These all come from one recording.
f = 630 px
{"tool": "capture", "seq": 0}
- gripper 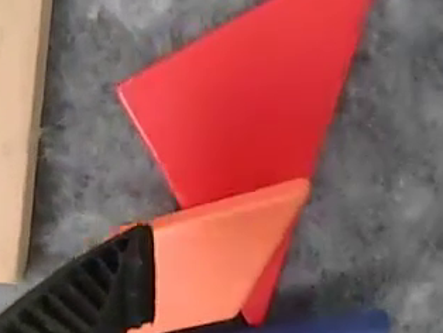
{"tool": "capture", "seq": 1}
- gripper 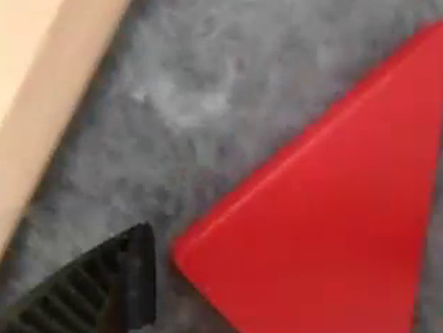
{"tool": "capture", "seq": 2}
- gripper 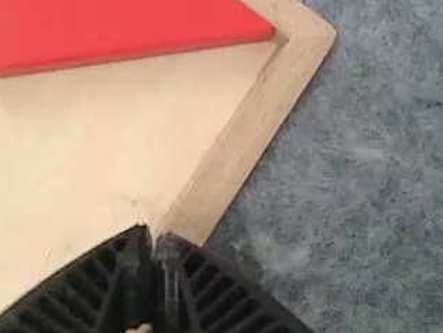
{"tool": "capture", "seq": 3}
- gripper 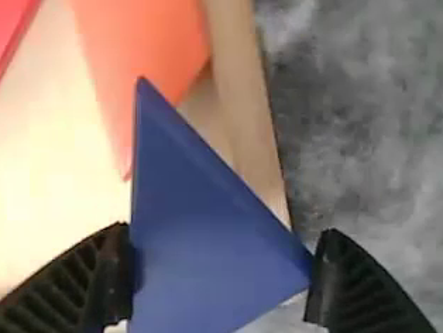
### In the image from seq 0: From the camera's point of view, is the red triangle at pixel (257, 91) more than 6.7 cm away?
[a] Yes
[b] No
a

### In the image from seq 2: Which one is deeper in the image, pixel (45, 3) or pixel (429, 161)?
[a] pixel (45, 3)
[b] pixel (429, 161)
b

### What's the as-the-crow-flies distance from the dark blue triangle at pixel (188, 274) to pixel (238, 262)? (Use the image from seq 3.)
1.0 cm

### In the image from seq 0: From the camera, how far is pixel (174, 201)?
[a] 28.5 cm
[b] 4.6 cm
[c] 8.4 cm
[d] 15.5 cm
d

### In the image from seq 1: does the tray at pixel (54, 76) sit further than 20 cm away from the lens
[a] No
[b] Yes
a

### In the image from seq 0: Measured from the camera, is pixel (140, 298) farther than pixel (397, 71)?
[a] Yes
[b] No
b

